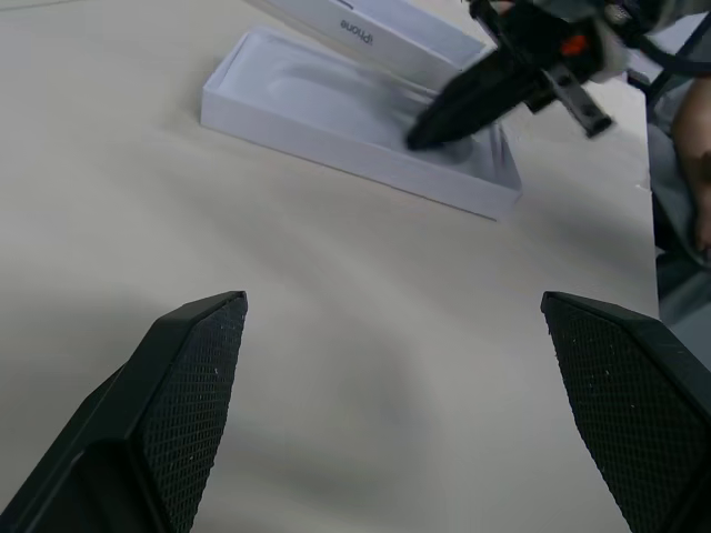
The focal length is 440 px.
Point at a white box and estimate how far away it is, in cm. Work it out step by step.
Position in the image: (290, 97)
Opposite edges: (217, 71), (516, 171)
Span in the image = √((516 - 217)² + (171 - 71)²) = 315 px
Real span ≈ 17.6 cm
Depth = focal length × real span / span in the image = 440 × 17.6 / 315 = 24.6 cm
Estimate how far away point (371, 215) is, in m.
0.21
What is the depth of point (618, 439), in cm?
7.3
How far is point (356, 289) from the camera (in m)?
0.17
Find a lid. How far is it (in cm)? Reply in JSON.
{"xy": [406, 39], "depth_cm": 32.6}
